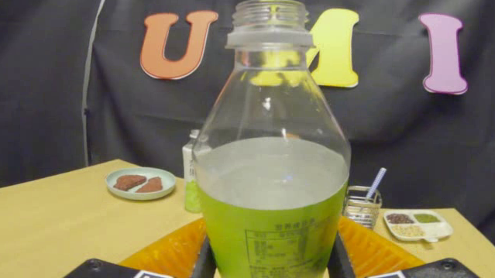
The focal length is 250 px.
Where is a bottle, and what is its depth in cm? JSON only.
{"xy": [273, 148], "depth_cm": 8.5}
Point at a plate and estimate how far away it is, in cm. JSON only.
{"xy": [149, 171], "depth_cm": 66.3}
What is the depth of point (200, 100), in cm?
77.7
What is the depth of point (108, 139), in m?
0.86
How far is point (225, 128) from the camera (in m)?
0.09
